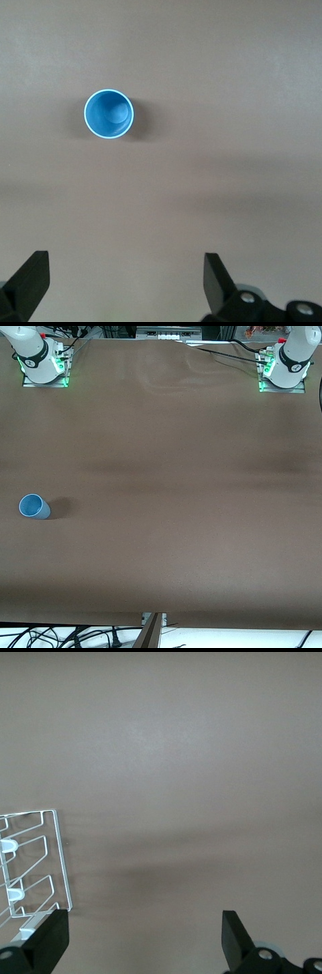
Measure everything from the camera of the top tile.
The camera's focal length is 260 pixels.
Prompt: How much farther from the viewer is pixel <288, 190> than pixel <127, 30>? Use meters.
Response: The distance from the camera to pixel <288, 190> minus the distance to pixel <127, 30> comes out to 0.077 m.

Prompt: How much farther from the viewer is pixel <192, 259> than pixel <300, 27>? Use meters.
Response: The distance from the camera to pixel <192, 259> minus the distance to pixel <300, 27> comes out to 0.090 m.

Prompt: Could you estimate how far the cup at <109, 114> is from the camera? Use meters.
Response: The cup at <109, 114> has a depth from the camera of 0.513 m.

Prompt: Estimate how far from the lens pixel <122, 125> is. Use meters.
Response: The range from the camera to pixel <122, 125> is 0.505 m.

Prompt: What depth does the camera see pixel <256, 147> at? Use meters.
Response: The distance from the camera to pixel <256, 147> is 0.539 m.

